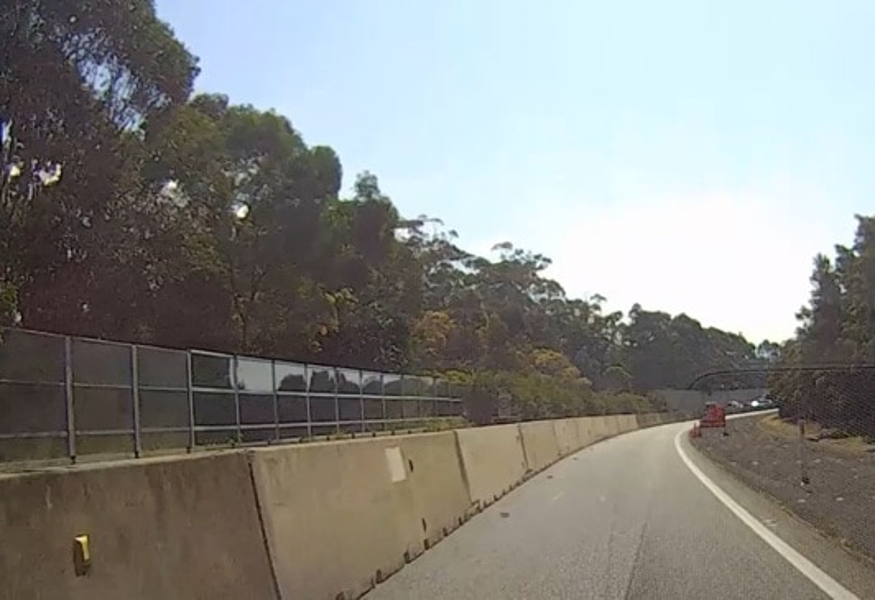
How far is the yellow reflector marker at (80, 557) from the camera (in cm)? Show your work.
Edges: (80, 534), (83, 575)
Real size across the view ≈ 21.1 cm
Apparent size = √((83 - 80)² + (575 - 534)²) = 41 px
Focal length ≈ 1260 px
Distance = focal length · real size / apparent size = 1260 · 21.1 / 41 = 648.4 cm
